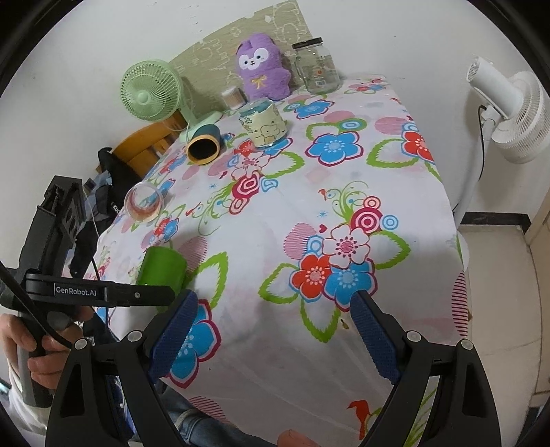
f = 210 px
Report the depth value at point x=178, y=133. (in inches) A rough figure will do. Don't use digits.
Twenty-nine inches.

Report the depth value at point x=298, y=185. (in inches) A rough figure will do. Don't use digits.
Nine inches.

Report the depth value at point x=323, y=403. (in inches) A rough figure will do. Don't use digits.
Four inches.

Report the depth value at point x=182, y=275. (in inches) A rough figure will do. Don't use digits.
Eight inches.

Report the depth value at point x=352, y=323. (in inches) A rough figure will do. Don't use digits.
Five inches.

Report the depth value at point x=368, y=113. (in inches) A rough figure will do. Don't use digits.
Eleven inches.

